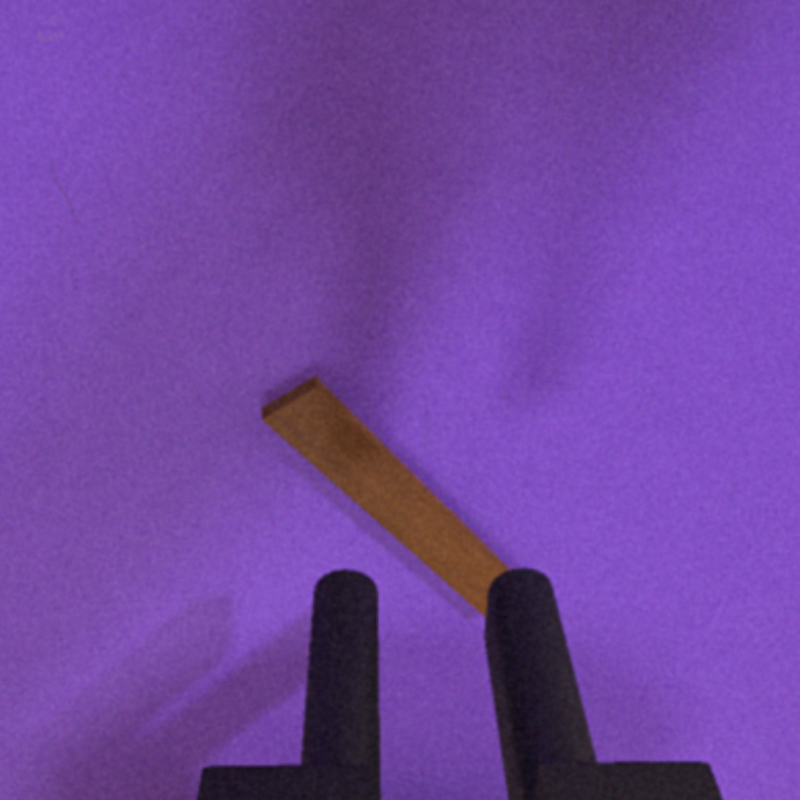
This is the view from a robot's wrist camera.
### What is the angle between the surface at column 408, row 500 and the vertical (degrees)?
90 deg.

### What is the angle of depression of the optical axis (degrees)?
47 deg.

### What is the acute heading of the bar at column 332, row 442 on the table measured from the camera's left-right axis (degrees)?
58 deg.

